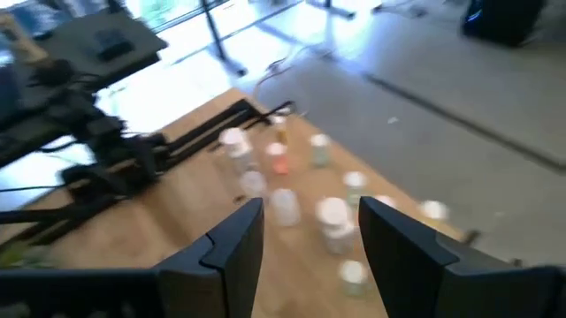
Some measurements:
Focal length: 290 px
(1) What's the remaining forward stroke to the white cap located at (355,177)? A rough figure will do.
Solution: 11 inches.
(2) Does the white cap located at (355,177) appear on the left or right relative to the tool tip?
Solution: Right.
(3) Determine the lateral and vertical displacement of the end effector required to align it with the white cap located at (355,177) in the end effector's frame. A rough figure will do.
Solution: Right 3 inches / down 5 inches.
